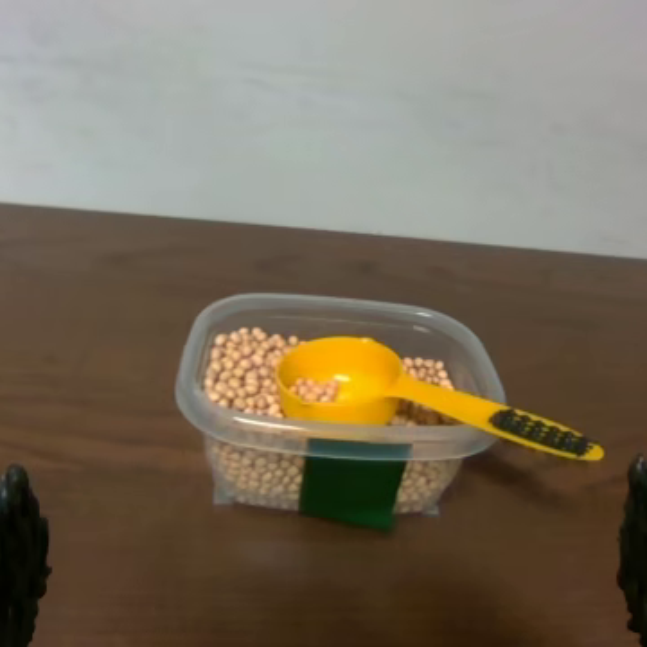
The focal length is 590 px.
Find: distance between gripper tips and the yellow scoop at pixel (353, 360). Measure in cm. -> The gap is 23.1 cm.
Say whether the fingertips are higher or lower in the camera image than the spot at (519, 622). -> The fingertips are higher in the camera image.
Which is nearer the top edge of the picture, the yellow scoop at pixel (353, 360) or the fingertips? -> The yellow scoop at pixel (353, 360) is closer to the top edge than the fingertips.
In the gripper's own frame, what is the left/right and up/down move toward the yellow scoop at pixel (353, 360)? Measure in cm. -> You'd move 1.6 cm right and 8.4 cm down.
